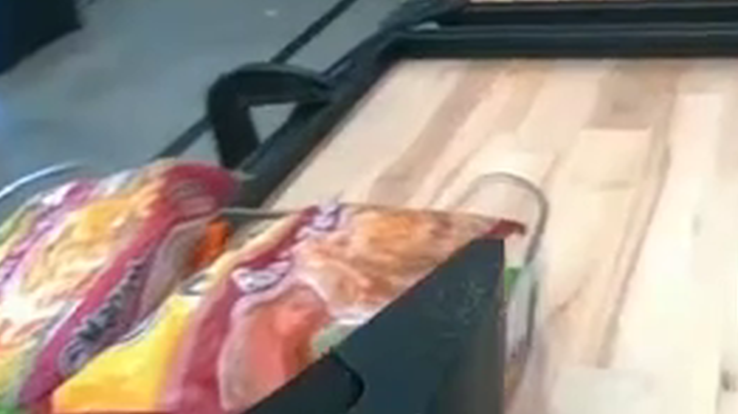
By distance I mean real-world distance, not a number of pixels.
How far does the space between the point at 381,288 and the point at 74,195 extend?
177 mm

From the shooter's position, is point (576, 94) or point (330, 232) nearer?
point (330, 232)

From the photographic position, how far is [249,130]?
2.287 feet

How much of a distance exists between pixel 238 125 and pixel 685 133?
32.6 centimetres

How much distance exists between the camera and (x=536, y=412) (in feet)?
1.306

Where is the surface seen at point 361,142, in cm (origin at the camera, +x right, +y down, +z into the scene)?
(-0.3, -4.6, 64.7)

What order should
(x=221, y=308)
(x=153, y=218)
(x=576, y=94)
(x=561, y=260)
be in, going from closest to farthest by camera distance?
1. (x=221, y=308)
2. (x=153, y=218)
3. (x=561, y=260)
4. (x=576, y=94)

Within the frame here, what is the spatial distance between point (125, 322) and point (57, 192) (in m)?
0.107

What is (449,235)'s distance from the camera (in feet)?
1.061

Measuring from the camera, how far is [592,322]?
0.433 meters

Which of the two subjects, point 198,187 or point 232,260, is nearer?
point 232,260

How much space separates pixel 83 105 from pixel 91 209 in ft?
9.641

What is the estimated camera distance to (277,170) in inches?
24.35

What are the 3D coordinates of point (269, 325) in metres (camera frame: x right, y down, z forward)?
(-0.027, 0.034, 0.282)

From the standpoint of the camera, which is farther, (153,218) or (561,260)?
(561,260)

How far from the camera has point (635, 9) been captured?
2.273ft

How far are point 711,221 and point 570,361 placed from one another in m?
0.125

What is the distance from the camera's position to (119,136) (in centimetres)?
293.6

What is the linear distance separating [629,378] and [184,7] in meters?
3.717

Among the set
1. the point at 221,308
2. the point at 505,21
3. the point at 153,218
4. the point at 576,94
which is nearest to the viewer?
the point at 221,308

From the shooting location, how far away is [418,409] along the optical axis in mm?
67

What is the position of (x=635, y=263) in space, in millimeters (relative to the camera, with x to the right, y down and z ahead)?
(138, 30, 461)

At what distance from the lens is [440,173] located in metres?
0.588
